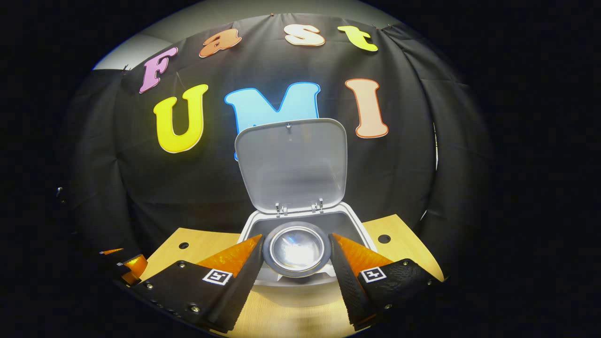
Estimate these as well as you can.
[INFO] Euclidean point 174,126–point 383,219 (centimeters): 104.5
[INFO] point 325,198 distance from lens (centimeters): 30.4
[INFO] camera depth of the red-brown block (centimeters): No red-brown block in view
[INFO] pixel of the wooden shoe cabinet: No wooden shoe cabinet in this image
